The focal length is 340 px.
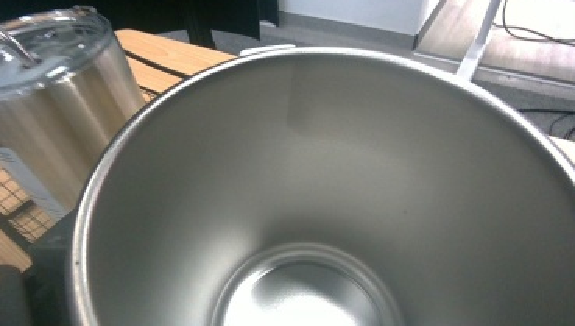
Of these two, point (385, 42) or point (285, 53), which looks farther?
point (385, 42)

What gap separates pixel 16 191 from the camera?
0.325m

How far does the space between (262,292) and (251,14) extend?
1.510 metres

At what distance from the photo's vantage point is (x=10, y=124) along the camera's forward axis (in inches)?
5.92

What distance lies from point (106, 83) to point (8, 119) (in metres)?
0.045

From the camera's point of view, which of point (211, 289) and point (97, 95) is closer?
point (211, 289)

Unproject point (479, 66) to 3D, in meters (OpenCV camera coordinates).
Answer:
(0.849, -0.428, 1.516)

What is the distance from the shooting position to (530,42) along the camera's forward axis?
1.624m

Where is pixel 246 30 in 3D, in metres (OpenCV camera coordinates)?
(-0.183, -0.596, 1.522)

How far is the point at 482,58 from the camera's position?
155.8cm

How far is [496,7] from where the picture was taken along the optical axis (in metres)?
1.454

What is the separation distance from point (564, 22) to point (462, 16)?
47.5cm

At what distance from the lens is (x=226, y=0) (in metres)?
1.446

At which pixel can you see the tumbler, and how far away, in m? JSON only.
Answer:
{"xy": [36, 95], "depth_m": 0.150}

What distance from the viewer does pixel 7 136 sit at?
0.153 metres

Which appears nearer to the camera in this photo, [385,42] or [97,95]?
[97,95]

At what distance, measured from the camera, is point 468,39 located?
5.405ft

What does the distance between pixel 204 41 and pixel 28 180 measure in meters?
1.563
